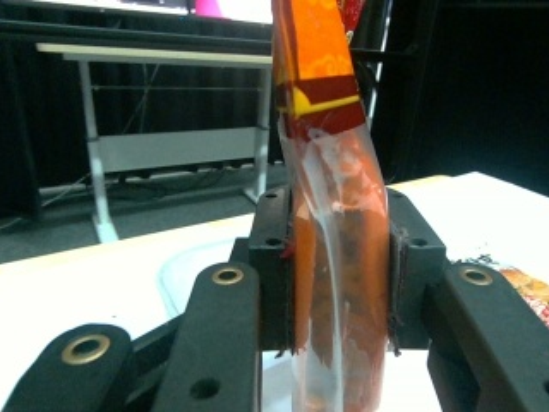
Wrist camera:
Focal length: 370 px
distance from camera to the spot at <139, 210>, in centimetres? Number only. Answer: 180.6
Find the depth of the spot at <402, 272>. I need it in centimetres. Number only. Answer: 7.4
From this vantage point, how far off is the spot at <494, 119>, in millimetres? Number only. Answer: 1193
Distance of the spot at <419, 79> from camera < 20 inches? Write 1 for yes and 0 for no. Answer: 0
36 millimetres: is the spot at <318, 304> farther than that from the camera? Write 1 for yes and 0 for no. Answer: 1
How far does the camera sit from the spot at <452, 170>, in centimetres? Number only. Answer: 136.0
